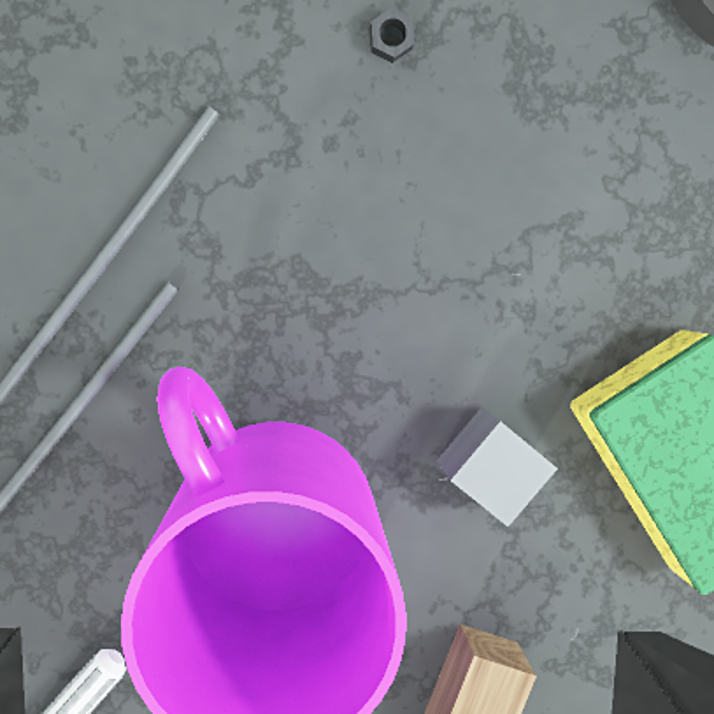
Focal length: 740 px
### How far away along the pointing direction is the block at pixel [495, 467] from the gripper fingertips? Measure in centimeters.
~18 centimeters

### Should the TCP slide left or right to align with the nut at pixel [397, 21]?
right

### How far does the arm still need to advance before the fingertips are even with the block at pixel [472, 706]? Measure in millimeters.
~177 millimeters

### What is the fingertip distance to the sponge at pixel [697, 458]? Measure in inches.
~9 inches

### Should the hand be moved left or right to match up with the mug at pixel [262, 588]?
left

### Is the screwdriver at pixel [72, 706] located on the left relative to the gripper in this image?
yes

